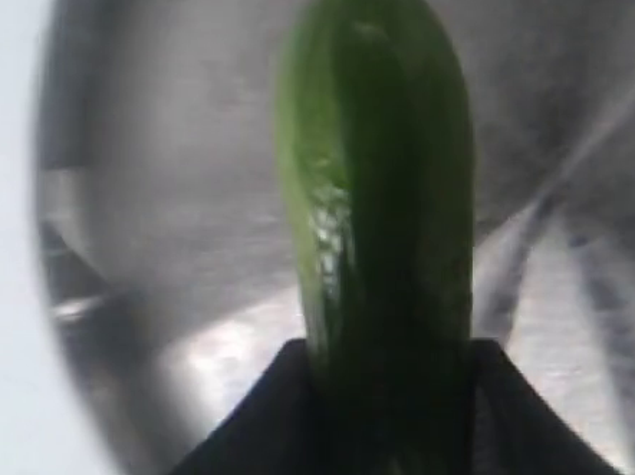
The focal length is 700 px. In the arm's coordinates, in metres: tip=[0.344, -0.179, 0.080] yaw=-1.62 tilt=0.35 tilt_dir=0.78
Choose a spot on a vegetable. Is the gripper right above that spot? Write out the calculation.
Vegetable: at (377, 178)
Going straight down, the gripper lands at: (391, 391)
Error right in the image: about 0.003 m
Error up in the image: about 0.038 m
Image right, in the arm's axes = (cos(yaw), sin(yaw)) = (cos(-1.62), sin(-1.62)) = (-0.049, -0.999)
Image up, in the arm's axes = (-sin(yaw), cos(yaw)) = (0.999, -0.049)
Move = error right * image right + error up * image up = 0.003 * (-0.049, -0.999) + 0.038 * (0.999, -0.049) = (0.038, -0.005) m
New position = tip + move = (0.344, -0.179) + (0.038, -0.005) = (0.382, -0.184) m
Length of the move = sqrt(0.038^2 + (-0.005)^2) = 0.038 m
Lined up (within 0.02 m)? 0.038 >= 0.02, so no
